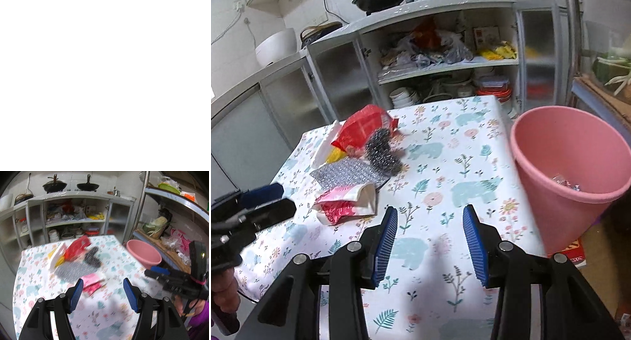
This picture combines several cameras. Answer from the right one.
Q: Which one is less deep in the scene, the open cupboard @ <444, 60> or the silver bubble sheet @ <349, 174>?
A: the silver bubble sheet
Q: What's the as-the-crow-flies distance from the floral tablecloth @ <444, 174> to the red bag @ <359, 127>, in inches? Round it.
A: 7 in
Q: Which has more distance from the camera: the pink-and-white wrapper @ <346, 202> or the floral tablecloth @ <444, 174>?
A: the floral tablecloth
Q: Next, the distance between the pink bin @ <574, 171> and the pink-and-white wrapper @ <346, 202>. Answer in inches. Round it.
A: 18 in
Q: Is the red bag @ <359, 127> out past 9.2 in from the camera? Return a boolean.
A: true
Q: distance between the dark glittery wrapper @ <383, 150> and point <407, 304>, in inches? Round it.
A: 8 in
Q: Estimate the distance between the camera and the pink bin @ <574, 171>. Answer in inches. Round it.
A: 13 in
